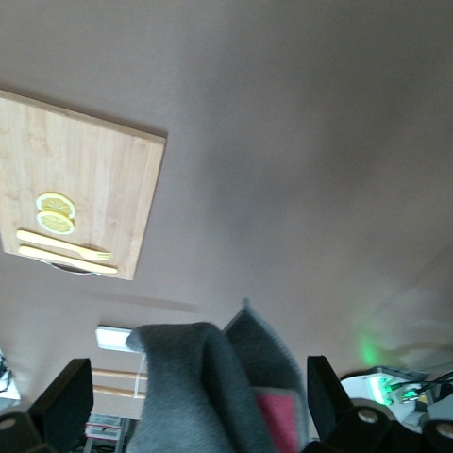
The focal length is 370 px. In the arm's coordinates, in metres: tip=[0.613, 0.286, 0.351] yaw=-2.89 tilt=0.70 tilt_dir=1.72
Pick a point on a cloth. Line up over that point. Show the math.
Cloth: at (205, 370)
Going straight down, the gripper lands at: (237, 50)
Gap right in the picture: about -0.001 m
Gap up in the picture: about -0.037 m
Picture right, in the arm's axes = (cos(yaw), sin(yaw)) = (cos(-2.89), sin(-2.89)) = (-0.969, -0.249)
Picture up, in the arm's axes = (-sin(yaw), cos(yaw)) = (0.249, -0.969)
Move = gap right * picture right + gap up * picture up = -0.001 * (-0.969, -0.249) + (-0.037) * (0.249, -0.969) = (-0.008, 0.036) m
Goal = tip + move = (0.613, 0.286) + (-0.008, 0.036) = (0.605, 0.322) m
Distance to move = sqrt((-0.008)^2 + 0.036^2) = 0.037 m
Lined up to begin with (within 0.02 m)? 0.037 >= 0.02, so no
